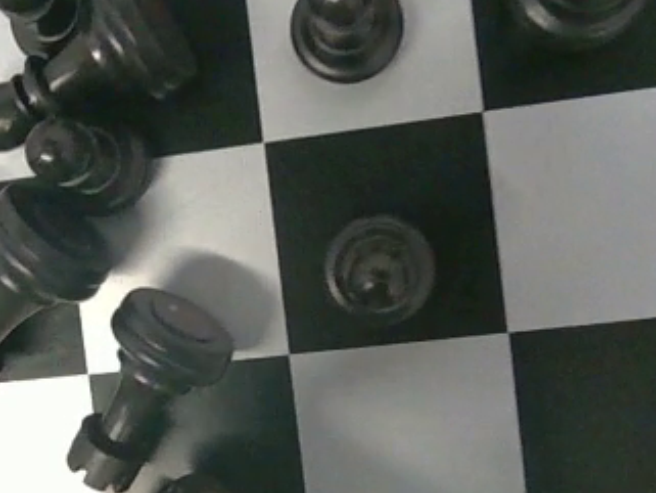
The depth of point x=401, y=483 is 118 mm.
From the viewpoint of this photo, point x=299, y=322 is 118 mm away.
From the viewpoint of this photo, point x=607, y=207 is 116 mm away.
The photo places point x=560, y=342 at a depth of 117 mm.
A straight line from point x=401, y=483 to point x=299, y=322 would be 28 mm long.
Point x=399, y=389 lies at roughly 118 mm from the camera.
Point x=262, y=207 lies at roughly 119 mm from the camera.
